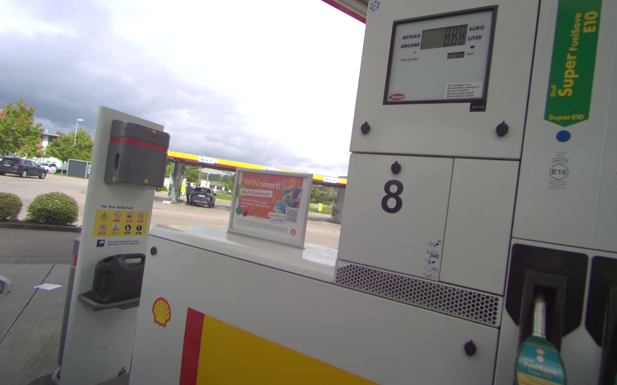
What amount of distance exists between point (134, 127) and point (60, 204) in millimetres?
8013

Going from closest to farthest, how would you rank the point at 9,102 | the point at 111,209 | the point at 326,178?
the point at 111,209
the point at 326,178
the point at 9,102

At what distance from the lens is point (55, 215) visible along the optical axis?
798cm

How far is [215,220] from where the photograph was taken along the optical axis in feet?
55.3

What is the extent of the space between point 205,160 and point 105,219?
39.5 feet

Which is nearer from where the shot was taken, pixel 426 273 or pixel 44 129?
pixel 426 273

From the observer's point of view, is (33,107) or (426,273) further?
(33,107)

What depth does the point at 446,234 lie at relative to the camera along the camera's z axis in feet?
89.2

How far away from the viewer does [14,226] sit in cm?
742

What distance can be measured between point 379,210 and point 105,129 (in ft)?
85.9

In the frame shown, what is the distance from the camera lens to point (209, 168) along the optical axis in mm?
29443

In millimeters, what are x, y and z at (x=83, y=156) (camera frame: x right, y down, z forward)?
(-34597, -6624, 48423)

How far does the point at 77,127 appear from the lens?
4670 cm

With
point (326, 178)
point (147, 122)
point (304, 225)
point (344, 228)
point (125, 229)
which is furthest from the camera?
point (326, 178)

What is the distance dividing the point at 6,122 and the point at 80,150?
1802cm

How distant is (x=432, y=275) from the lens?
914 cm

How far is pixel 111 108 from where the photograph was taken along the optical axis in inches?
74.4

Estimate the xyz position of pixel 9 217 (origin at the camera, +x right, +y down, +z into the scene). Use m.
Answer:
(-7.30, 0.38, 7.70)

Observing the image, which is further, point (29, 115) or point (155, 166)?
point (29, 115)

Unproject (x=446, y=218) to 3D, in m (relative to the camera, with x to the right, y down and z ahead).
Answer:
(11.78, 1.45, 27.40)

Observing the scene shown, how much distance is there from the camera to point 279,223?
21.1 m

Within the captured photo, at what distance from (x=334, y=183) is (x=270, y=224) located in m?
12.5

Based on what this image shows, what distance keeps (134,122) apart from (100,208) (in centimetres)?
1604
